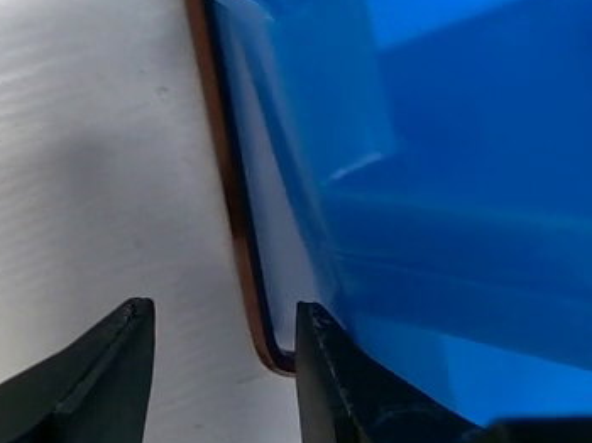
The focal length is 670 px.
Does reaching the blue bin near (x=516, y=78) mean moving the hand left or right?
Right
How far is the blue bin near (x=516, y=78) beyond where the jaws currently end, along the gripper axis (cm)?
2.0 centimeters
